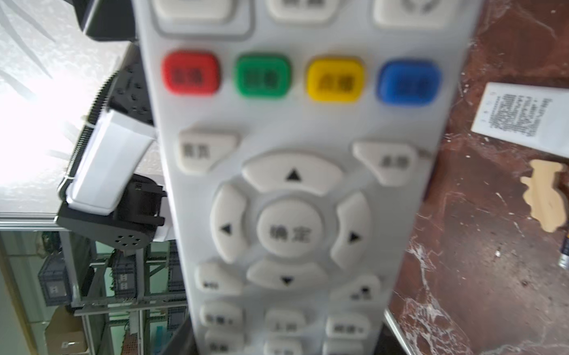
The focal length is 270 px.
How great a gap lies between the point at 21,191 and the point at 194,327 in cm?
92.6

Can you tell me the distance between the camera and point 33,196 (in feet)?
2.38

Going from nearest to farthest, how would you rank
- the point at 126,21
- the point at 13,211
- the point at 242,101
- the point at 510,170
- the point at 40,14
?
the point at 242,101, the point at 126,21, the point at 510,170, the point at 40,14, the point at 13,211

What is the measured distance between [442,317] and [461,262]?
71mm

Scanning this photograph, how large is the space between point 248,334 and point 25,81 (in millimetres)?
799

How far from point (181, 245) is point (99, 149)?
257 millimetres

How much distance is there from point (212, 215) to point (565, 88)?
0.32m

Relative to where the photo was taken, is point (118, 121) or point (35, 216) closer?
point (118, 121)

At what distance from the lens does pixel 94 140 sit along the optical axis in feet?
0.84

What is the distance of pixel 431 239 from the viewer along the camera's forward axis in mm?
356

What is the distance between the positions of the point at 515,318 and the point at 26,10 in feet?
2.92

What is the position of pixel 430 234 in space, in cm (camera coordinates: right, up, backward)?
(18.5, -6.6, -35.7)

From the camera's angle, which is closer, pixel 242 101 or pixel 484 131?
pixel 242 101

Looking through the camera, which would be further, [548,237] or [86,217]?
[86,217]

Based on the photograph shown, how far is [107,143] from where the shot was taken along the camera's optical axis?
257 millimetres

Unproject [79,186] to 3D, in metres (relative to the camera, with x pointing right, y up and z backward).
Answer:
(-0.219, -0.008, -0.289)

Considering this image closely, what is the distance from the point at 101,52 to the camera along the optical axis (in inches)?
23.30

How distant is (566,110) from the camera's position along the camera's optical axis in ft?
0.71

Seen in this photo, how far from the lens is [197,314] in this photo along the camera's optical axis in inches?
2.70

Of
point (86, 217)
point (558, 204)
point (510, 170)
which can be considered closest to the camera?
point (558, 204)

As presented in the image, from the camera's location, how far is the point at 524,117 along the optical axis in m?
0.24

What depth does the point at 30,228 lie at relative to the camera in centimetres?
74.6

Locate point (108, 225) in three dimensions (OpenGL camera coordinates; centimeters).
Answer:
(-21.7, -5.5, -33.8)
